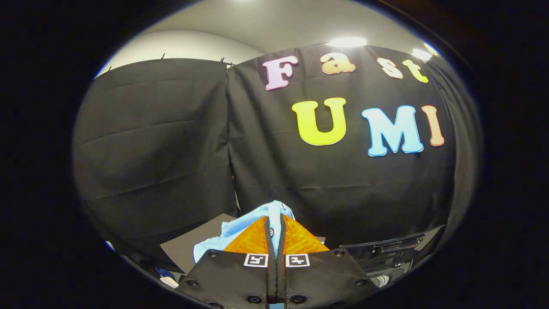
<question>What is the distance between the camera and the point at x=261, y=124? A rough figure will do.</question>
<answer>Looks like 34 inches.</answer>
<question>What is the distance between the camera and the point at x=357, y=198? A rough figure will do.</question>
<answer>Looks like 28 inches.</answer>
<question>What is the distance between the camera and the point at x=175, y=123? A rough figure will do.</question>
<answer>Looks like 25 inches.</answer>
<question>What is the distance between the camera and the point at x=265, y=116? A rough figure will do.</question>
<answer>Looks like 33 inches.</answer>
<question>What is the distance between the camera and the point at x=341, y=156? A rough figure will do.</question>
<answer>Looks like 29 inches.</answer>
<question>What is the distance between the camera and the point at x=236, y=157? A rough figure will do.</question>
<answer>Looks like 35 inches.</answer>
